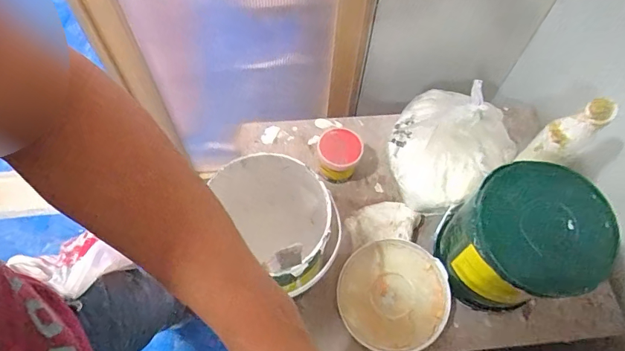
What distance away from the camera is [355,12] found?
1097 millimetres

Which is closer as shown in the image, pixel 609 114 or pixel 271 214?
pixel 609 114

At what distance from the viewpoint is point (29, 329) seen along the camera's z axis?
0.28 metres

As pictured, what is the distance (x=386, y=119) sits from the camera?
90.3cm

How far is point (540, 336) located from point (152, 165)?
0.70m

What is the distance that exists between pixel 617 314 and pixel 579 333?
68 mm

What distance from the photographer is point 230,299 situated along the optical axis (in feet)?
0.95

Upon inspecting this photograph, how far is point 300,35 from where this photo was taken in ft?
5.05

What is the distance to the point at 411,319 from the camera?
0.68m

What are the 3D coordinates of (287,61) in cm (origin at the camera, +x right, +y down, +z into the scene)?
(-9.7, -44.4, 168.5)

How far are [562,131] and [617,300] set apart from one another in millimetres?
323

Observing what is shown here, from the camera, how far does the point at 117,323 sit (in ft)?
1.85

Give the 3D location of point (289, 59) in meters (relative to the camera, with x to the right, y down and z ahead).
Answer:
(-0.091, -0.452, 1.679)

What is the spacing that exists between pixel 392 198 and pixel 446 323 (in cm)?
23.8

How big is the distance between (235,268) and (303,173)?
304 mm

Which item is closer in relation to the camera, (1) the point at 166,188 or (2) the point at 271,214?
(1) the point at 166,188

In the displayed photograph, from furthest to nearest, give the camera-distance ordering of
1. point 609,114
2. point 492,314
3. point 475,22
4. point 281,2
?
1. point 281,2
2. point 475,22
3. point 492,314
4. point 609,114

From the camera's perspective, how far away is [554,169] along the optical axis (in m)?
0.57

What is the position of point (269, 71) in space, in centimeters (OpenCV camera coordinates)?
(-17.4, -42.1, 175.6)

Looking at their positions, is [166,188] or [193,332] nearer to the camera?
[166,188]

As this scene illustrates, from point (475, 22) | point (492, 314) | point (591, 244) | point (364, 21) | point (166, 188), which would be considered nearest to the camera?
point (166, 188)

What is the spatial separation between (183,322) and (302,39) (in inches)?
40.26

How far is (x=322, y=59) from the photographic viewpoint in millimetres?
1476
